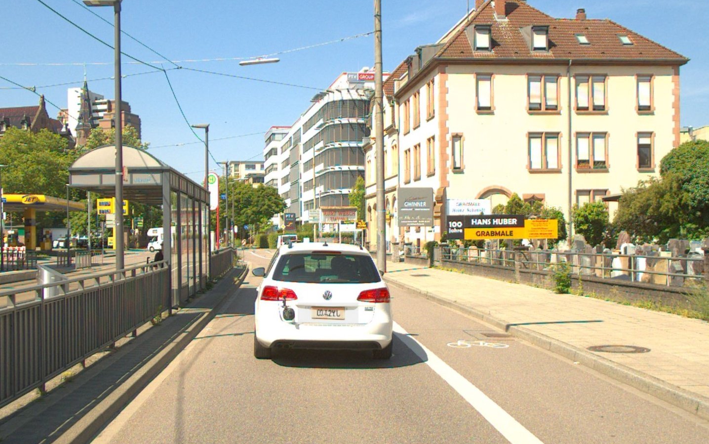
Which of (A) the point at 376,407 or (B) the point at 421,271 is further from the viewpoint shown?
(B) the point at 421,271

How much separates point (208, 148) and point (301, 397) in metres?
17.9

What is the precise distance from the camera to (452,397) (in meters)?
7.85

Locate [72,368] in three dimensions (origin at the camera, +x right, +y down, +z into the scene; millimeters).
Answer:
(-3029, 1497, 8412)

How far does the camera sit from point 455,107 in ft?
159

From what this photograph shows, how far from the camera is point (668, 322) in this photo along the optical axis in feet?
43.4

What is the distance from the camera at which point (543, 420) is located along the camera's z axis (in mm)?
6977

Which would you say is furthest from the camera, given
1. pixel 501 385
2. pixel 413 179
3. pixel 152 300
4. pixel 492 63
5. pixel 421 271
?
pixel 413 179

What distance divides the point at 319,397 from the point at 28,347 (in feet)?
8.85

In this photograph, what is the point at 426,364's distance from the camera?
985 centimetres

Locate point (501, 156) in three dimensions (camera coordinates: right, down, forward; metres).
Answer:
(8.75, -3.69, 48.16)

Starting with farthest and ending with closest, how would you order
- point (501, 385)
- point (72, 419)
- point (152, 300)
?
point (152, 300) > point (501, 385) > point (72, 419)

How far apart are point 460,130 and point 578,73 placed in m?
8.36

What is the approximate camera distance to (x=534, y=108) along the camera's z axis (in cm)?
4877

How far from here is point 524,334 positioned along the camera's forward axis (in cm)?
1290

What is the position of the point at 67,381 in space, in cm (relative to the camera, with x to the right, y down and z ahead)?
(-282, 149, 767)

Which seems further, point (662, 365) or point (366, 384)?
point (662, 365)

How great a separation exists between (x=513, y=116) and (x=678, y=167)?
48.9 feet

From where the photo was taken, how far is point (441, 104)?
158 feet

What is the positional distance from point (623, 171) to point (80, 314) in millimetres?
45917

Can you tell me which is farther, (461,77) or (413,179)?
(413,179)

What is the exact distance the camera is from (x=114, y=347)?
10.0 m

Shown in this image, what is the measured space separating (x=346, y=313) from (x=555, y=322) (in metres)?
5.88
